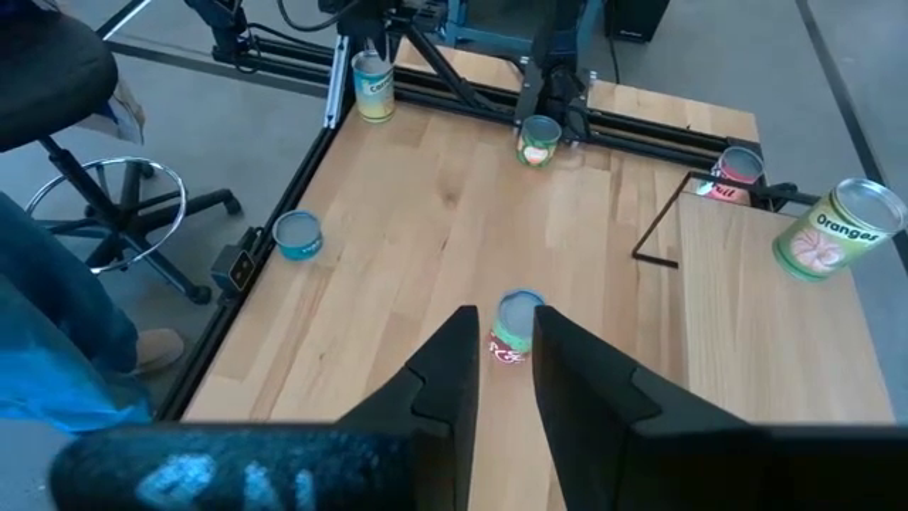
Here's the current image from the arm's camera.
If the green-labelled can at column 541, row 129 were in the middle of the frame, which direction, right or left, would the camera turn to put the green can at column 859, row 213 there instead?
right
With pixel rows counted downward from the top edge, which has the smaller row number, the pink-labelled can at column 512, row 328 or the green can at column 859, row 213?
the green can
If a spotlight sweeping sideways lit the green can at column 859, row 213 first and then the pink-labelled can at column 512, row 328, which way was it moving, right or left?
left
